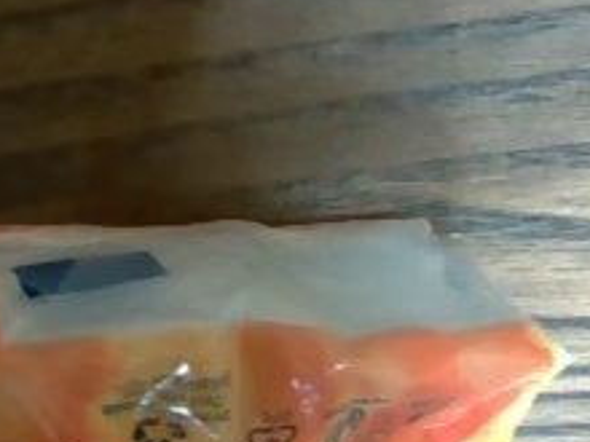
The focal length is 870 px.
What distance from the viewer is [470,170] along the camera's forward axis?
0.10 m

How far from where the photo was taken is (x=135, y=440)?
2.81 inches

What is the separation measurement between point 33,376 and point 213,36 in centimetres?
3.7

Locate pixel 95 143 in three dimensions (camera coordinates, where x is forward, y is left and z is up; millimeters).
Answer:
(86, 20, 8)

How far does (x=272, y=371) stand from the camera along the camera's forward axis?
0.08 m

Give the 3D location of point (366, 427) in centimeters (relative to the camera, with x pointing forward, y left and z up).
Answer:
(8.0, -0.6, -1.9)

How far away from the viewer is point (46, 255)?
0.08 metres

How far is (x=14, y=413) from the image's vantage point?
6.8 centimetres

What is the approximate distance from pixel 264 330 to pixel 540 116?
1.47 inches

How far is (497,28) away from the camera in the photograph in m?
0.09

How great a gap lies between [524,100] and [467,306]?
21 mm

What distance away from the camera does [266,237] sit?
3.52 inches

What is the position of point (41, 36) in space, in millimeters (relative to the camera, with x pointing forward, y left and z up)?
(81, 24, 18)

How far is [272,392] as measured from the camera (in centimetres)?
7.6

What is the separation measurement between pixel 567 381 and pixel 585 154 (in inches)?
1.09

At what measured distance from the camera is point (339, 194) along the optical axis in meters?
0.09

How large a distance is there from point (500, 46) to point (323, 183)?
2.1 cm
